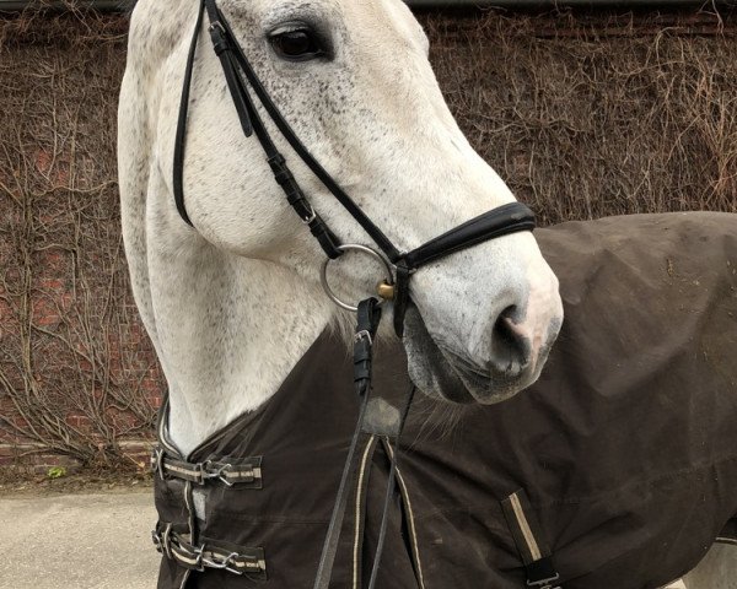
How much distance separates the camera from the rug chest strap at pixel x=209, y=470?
1.34 meters.
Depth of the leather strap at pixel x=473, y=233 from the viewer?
1.12 meters.
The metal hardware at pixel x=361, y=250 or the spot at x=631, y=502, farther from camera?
The spot at x=631, y=502.
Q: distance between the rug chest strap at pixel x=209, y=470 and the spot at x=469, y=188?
0.48 meters.
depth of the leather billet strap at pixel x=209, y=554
1.33 meters.
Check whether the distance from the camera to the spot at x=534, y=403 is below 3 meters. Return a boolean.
True
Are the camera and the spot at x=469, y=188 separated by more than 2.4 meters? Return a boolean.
False
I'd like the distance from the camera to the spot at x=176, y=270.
1.37 meters.
